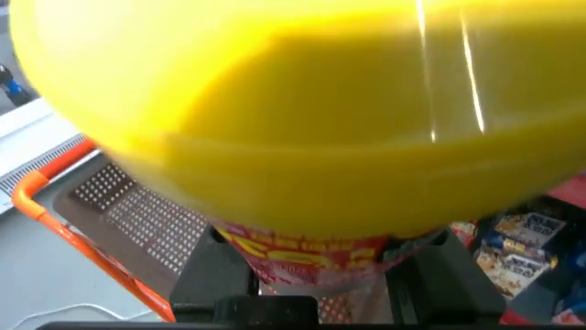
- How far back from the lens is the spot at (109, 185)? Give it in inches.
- 22.4 in.
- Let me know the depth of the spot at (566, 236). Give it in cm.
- 63.6 cm.
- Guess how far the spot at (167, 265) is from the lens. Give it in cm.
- 49.4 cm.
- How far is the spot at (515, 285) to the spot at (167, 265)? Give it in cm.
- 72.9 cm.
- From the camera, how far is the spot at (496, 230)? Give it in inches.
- 26.2 in.
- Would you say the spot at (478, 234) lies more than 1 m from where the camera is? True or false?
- False.
